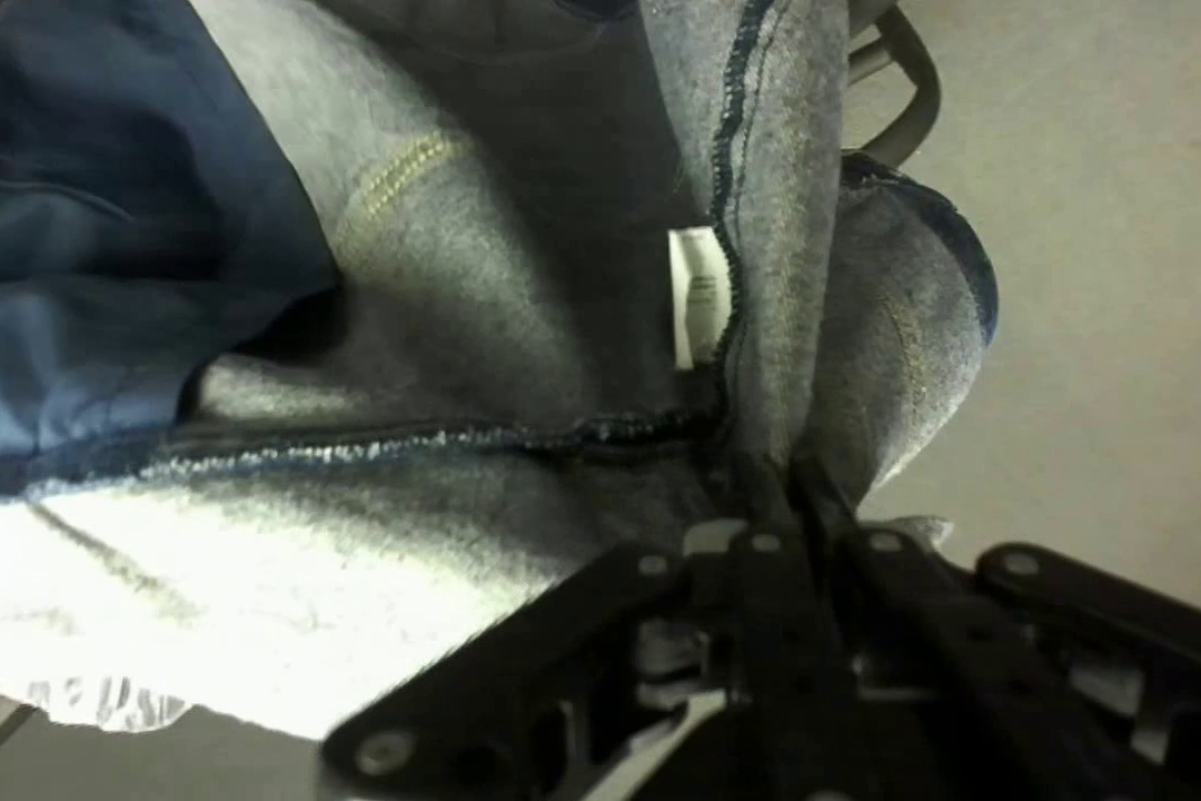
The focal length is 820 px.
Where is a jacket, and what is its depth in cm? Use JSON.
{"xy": [508, 290], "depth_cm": 18.1}
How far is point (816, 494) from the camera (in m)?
0.147
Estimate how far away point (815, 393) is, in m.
0.165
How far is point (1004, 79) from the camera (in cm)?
112.0
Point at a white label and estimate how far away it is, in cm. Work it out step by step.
Pixel: (701, 299)
Edge pixels: (698, 227), (705, 364)
Span in the image = √((705 - 698)² + (364 - 227)²) = 137 px
Physical span ≈ 2.9 cm
Distance = focal length · physical span / span in the image = 820 · 2.9 / 137 = 17.4 cm
